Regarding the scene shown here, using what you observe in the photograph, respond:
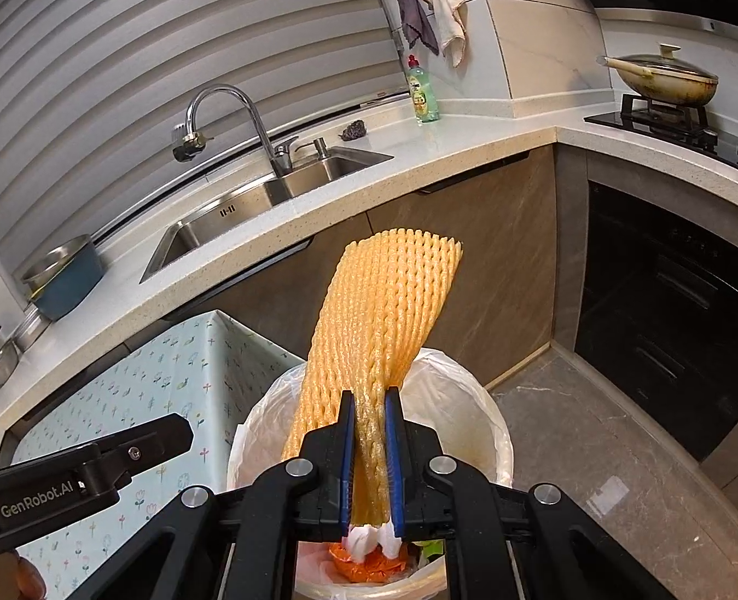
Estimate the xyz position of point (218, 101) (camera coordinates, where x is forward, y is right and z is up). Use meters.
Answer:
(0.861, -0.471, 0.633)

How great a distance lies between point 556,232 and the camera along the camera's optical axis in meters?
0.81

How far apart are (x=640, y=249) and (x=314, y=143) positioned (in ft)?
2.98

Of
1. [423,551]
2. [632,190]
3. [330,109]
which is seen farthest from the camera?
[330,109]

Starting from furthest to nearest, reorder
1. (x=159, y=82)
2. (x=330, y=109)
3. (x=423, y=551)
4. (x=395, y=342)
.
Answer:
(x=330, y=109)
(x=159, y=82)
(x=423, y=551)
(x=395, y=342)

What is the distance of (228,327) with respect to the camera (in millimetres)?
512

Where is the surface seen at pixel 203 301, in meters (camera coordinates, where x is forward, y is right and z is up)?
(0.524, -0.278, 0.000)

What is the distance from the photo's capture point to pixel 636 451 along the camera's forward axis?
68.9cm

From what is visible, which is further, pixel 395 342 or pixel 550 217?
pixel 550 217

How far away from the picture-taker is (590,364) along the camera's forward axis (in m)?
0.92

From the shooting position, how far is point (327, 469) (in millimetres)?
78

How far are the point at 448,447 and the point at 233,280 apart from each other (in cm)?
41.3

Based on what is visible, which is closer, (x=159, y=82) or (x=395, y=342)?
(x=395, y=342)

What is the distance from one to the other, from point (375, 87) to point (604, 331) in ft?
3.57

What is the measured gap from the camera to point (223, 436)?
11.94 inches

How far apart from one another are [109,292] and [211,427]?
578 millimetres

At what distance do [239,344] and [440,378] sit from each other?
335mm

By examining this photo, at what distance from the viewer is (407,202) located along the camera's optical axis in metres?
0.61

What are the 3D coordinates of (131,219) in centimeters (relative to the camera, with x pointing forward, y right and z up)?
(90.5, -78.6, 27.7)

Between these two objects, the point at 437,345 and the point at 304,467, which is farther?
the point at 437,345

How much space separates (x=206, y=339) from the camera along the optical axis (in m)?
0.45

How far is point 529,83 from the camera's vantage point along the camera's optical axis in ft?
2.31

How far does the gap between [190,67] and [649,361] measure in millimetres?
1568
